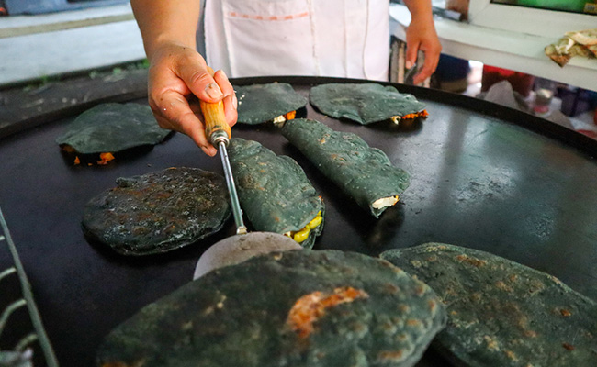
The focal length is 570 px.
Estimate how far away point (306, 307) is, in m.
0.464
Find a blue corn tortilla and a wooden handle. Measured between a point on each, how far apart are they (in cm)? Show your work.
Blue corn tortilla: pixel (157, 211), depth: about 69.0 cm
Wooden handle: pixel (214, 116), depth: about 70.6 cm
Offset in the image plane: about 13.4 cm
Depth offset = 70.6 - 69.0 = 1.6 cm
Distance = sqrt(offset in the image plane^2 + depth offset^2) = sqrt(13.4^2 + 1.6^2) = 13.5 cm
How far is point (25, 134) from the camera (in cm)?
91.0
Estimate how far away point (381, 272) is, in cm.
50.3
